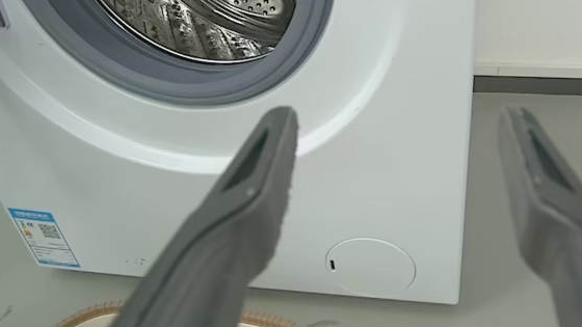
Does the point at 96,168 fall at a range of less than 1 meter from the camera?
yes
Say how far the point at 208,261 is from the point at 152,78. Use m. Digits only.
0.540
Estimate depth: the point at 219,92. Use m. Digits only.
0.572
